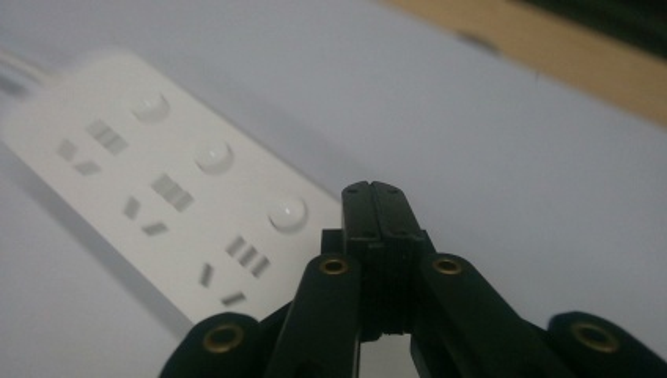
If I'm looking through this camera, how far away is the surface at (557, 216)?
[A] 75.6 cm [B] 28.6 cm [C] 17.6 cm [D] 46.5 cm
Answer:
C
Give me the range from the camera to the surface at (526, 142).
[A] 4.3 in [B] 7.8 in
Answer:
B
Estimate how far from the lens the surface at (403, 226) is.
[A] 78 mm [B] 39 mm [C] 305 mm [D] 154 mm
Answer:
A
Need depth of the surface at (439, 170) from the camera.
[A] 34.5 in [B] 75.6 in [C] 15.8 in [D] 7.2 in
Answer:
D
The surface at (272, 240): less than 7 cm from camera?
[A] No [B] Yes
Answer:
A
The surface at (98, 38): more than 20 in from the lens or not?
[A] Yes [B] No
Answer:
B
